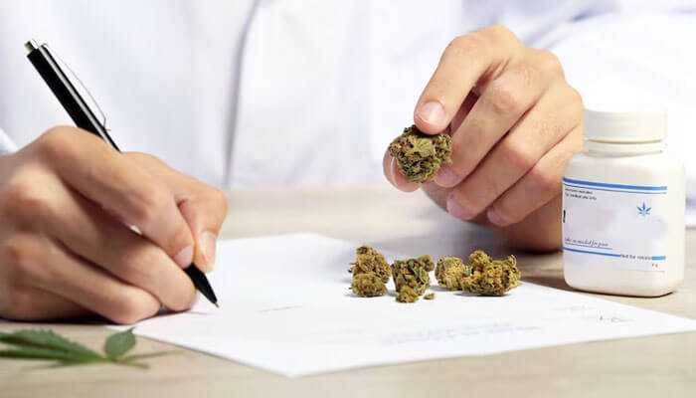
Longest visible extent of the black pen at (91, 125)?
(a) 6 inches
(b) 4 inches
a
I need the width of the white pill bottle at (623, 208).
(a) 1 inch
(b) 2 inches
b
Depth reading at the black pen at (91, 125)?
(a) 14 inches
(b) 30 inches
b
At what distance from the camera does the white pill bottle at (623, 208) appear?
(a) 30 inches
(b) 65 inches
a
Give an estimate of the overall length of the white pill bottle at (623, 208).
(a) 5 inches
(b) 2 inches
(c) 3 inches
c
